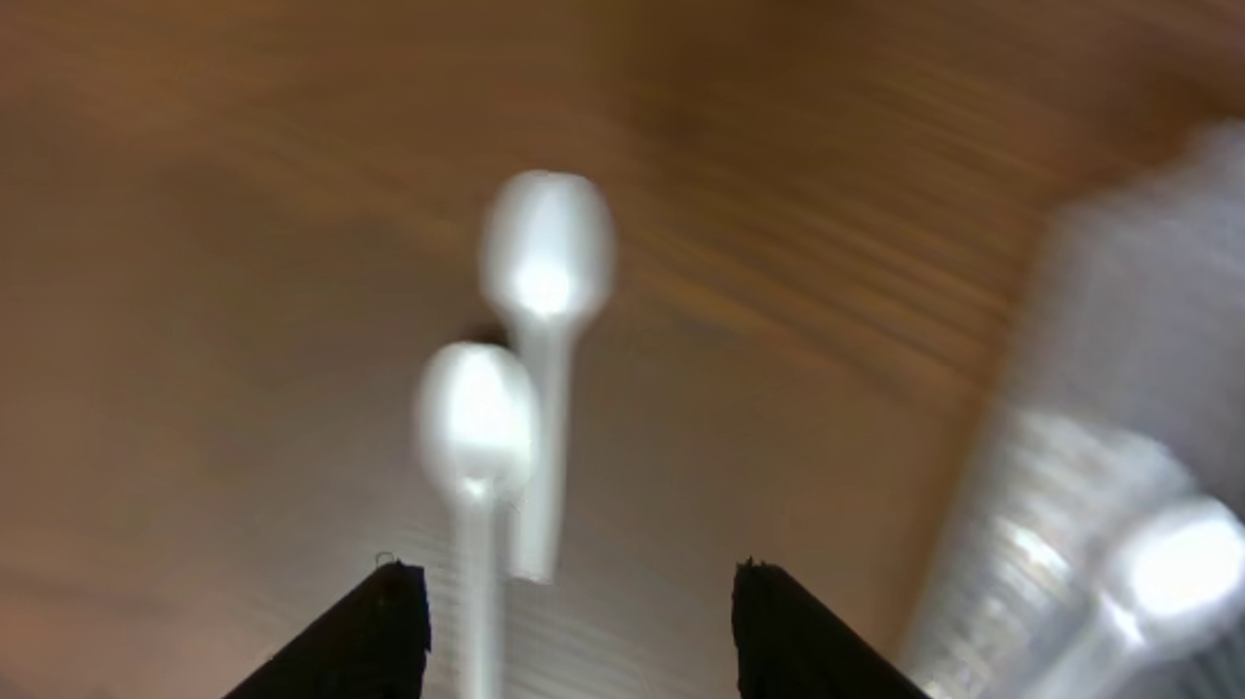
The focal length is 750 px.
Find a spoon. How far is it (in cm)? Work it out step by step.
Position in the image: (549, 232)
Opposite edges: (547, 173), (547, 580)
Size in the image = 580 - 173 = 407 px
True size ≈ 17.0 cm
Depth = focal length · true size / size in the image = 750 · 17.0 / 407 = 31.3 cm
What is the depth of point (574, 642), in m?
0.315
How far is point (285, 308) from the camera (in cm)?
31.0
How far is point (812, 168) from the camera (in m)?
0.308
